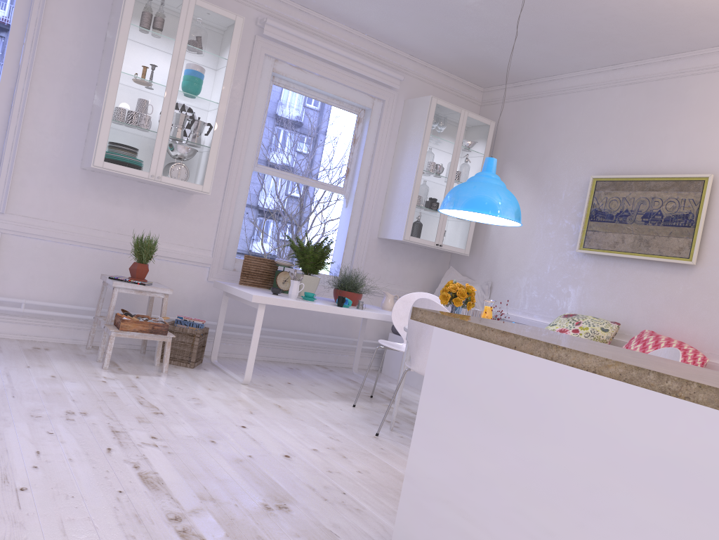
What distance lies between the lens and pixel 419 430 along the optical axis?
2.06 m

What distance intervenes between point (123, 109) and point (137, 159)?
1.11ft

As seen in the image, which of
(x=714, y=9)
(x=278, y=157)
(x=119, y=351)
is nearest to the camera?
(x=714, y=9)

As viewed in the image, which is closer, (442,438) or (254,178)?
(442,438)

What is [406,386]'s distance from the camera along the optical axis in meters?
5.38

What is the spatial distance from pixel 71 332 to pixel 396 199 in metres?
2.91

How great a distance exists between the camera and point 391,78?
18.5 feet

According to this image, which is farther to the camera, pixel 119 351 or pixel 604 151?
pixel 604 151

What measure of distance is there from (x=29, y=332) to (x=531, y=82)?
184 inches

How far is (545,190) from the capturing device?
5.50 metres

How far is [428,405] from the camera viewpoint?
2.04 meters

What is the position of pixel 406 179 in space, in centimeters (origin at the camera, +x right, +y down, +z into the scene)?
(42, -82, 562)

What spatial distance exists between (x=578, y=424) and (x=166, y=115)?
360 cm

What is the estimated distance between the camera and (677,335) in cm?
434

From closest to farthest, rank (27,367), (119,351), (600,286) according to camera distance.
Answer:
(27,367) → (119,351) → (600,286)

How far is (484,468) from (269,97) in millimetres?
4151

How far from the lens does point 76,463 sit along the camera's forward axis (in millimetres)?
2374

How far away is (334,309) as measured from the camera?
4.48m

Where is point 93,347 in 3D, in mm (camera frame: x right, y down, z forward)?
(-1900, 555, 4451)

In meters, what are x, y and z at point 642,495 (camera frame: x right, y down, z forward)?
(0.64, 0.51, 1.41)

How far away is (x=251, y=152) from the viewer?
5.11 metres

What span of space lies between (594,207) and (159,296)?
134 inches

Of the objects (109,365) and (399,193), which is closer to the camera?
(109,365)
